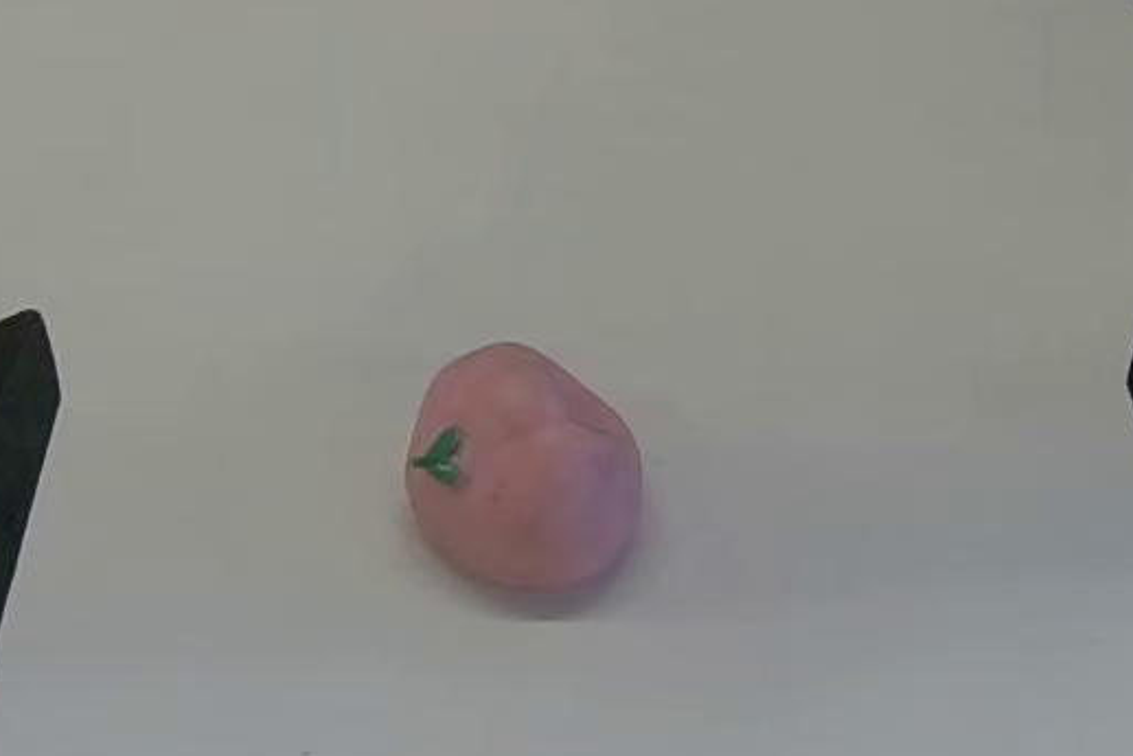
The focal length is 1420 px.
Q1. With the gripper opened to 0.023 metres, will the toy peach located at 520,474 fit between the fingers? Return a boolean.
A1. false

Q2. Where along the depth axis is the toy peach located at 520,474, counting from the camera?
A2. approximately 310 millimetres

